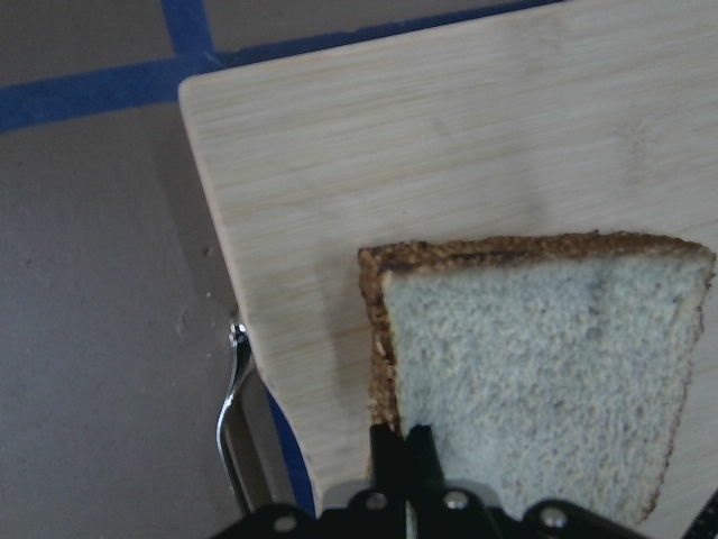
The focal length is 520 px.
Query: I'm trying to figure out if the surface at x=361, y=274 or the surface at x=195, y=510 is closer to the camera. Which? Return JSON.
Result: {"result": "surface at x=361, y=274"}
